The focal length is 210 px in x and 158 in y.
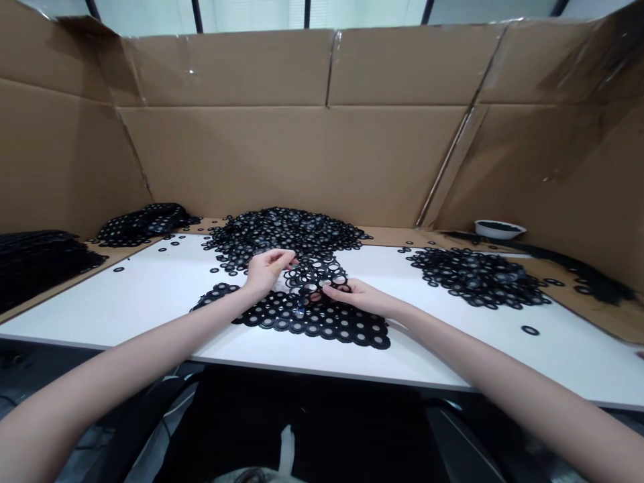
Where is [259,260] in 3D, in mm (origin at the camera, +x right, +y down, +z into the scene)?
(-104, 41, 339)

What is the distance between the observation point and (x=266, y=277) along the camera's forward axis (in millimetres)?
322

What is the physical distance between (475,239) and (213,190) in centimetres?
86.6

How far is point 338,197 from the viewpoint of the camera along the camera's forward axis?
2.259 ft

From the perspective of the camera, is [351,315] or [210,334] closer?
[210,334]

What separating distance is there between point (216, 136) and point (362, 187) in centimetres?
49.0

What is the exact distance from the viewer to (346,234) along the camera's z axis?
626mm

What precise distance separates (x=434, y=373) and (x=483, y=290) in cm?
24.2

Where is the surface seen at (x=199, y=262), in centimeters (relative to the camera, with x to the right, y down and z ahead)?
(-28.2, 6.3, 44.8)

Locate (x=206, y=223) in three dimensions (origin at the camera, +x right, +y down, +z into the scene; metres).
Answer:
(-0.405, -0.086, 0.683)

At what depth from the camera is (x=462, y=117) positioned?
0.587 metres

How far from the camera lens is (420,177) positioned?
0.668 m

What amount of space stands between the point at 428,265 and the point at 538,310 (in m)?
0.180

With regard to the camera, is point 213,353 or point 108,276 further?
point 108,276

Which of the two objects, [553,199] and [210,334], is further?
[553,199]

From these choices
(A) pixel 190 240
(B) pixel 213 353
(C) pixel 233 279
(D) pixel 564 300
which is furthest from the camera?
(A) pixel 190 240

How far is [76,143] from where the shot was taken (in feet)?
1.422

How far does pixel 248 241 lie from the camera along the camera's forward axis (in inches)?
19.45

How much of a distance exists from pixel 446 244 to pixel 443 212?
14.9cm

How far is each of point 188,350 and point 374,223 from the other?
657mm

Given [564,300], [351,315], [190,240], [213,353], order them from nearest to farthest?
[213,353]
[351,315]
[564,300]
[190,240]

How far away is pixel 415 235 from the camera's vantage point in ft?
2.325

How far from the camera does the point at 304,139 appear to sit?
592 mm
